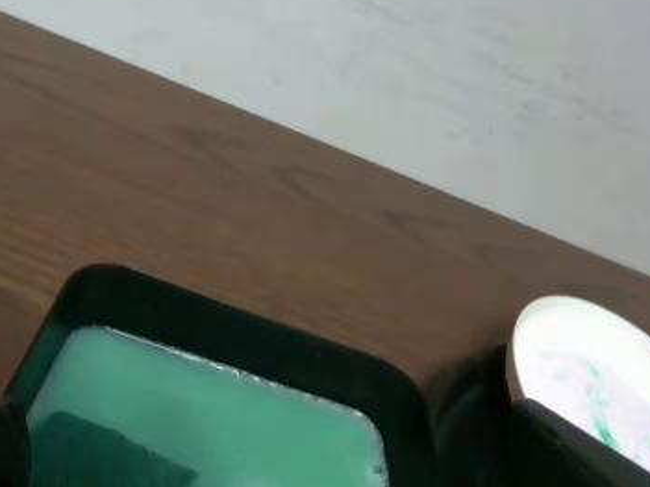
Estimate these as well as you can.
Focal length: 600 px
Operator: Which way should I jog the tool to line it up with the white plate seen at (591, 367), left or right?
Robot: right
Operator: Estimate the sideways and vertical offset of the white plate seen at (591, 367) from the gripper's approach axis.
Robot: right by 230 mm / down by 207 mm
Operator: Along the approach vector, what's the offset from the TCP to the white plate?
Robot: roughly 261 mm
